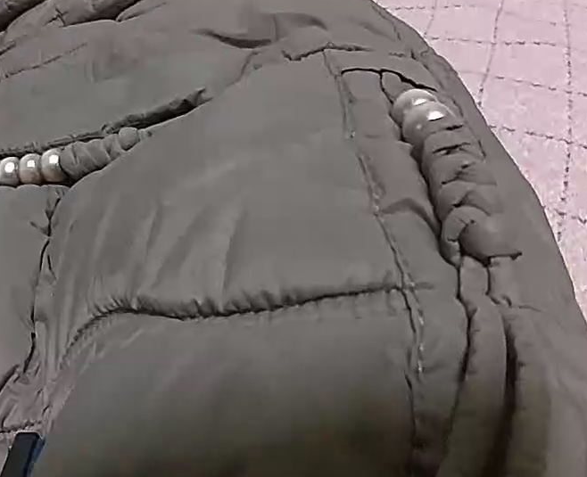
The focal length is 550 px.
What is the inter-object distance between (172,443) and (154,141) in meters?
0.085

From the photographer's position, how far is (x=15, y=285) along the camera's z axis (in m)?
0.123

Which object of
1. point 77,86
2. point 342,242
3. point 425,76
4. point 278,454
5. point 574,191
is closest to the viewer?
point 278,454

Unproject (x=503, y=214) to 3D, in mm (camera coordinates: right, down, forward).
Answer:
(37, -5, 92)

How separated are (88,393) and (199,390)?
0.020 meters

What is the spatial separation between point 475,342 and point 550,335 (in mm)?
13

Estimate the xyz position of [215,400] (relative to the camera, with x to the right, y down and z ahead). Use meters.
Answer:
(-0.010, 0.022, 0.072)

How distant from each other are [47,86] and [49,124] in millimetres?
45

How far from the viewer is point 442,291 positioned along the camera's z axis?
3.23 inches

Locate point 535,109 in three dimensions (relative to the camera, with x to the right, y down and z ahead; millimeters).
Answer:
(91, -48, 184)

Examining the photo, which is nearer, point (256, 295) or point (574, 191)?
point (256, 295)

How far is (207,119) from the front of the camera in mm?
130

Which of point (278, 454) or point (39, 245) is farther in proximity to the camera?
point (39, 245)

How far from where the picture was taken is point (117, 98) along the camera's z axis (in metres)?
0.174

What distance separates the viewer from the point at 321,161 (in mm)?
109

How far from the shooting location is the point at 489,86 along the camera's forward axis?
0.658 feet

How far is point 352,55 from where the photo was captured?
0.462 feet

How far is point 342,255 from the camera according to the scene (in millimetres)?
89

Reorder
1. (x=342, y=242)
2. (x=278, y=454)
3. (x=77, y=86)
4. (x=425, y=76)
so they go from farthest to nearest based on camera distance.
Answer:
(x=77, y=86) → (x=425, y=76) → (x=342, y=242) → (x=278, y=454)

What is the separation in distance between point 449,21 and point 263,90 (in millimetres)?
160

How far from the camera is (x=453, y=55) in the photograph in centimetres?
22.3

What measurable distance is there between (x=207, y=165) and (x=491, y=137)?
6.2 centimetres

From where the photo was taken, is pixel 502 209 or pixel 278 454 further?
pixel 502 209
